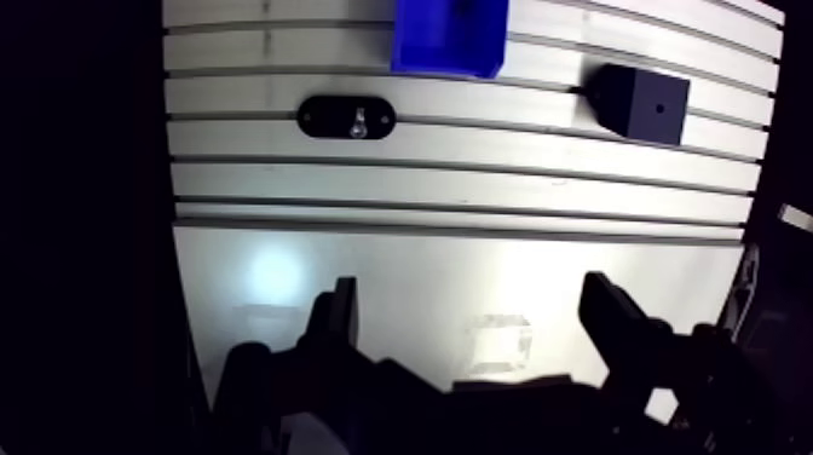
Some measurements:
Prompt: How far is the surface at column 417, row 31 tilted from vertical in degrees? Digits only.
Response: 87

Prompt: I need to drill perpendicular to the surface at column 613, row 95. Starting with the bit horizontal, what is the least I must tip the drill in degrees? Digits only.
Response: 7

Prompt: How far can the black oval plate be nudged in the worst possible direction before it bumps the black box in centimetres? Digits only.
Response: 21.7

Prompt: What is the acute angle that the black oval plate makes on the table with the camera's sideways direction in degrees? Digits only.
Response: 2

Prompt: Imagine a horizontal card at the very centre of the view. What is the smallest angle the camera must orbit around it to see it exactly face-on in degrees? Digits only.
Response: 21

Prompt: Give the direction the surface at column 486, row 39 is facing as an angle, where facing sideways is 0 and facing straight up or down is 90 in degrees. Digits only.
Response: 11

